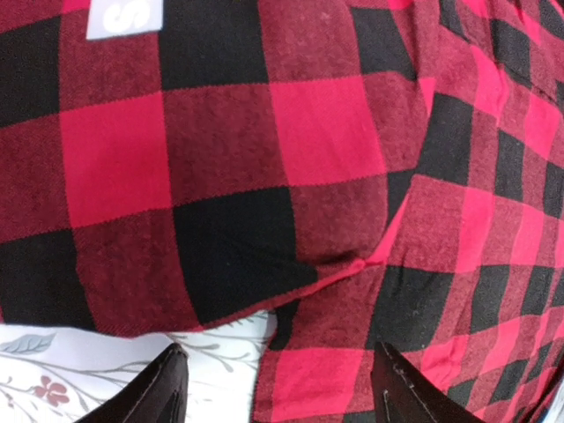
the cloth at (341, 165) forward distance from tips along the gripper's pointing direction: 3.9 centimetres.
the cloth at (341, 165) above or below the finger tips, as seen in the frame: Above.
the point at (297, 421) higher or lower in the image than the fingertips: Lower.
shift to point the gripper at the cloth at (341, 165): Right by 2.2 centimetres, up by 5.6 centimetres.
